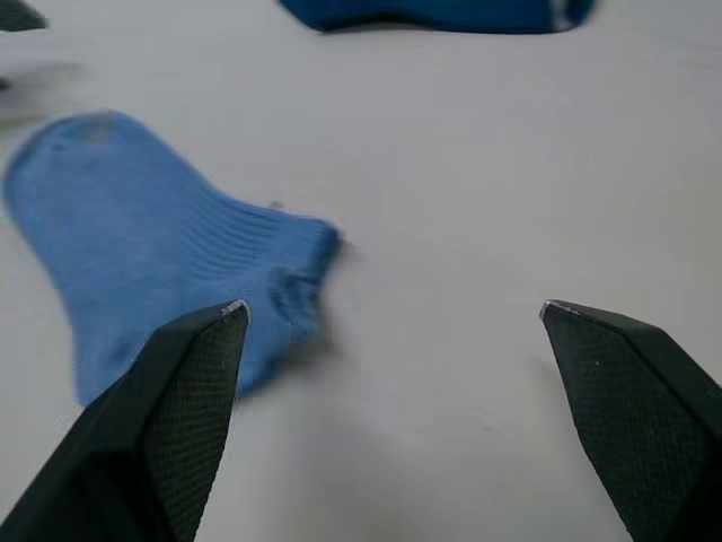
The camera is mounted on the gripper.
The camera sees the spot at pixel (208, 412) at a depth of 76 mm.
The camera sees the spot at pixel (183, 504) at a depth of 64 mm.
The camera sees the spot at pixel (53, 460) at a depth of 55 mm.
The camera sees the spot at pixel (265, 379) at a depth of 138 mm.
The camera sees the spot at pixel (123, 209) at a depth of 203 mm.
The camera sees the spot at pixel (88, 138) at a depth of 248 mm.
